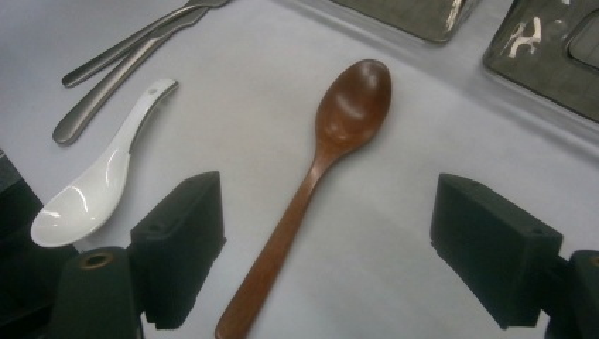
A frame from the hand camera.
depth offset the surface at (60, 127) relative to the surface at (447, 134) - 3 cm.
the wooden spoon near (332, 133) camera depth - 18 cm.
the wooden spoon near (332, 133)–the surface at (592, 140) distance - 15 cm.
